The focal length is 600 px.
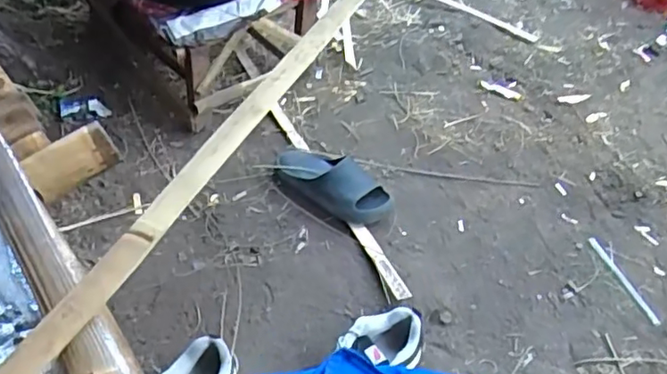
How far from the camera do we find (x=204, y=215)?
1.34 m

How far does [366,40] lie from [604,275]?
0.94m

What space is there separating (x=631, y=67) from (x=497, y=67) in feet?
1.22

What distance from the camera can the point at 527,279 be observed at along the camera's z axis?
4.028ft

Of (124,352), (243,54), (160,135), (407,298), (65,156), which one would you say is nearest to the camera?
(124,352)

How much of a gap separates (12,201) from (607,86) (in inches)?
58.75

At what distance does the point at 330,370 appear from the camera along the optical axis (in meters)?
0.38

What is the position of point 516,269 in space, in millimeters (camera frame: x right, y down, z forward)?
(379, 171, 1240)

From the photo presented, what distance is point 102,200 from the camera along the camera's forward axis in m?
1.36

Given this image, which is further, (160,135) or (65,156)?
(160,135)

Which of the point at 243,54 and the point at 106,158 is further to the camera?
the point at 243,54

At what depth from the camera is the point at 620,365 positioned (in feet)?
3.65

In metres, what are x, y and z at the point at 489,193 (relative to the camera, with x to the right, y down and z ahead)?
(0.358, 0.015, 1.379)

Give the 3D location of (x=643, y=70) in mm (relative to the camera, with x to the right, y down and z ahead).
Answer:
(867, -326, 1678)

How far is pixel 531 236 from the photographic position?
50.91 inches

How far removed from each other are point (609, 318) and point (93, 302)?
0.99 metres

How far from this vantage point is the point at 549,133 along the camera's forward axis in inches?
59.97

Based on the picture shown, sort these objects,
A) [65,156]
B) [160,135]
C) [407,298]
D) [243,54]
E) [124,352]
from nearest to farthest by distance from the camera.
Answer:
[124,352], [65,156], [407,298], [160,135], [243,54]

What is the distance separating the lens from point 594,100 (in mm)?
1603

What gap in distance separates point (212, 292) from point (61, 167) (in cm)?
51.6

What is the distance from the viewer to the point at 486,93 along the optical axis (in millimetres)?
1628

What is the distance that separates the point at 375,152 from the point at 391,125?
0.343 ft
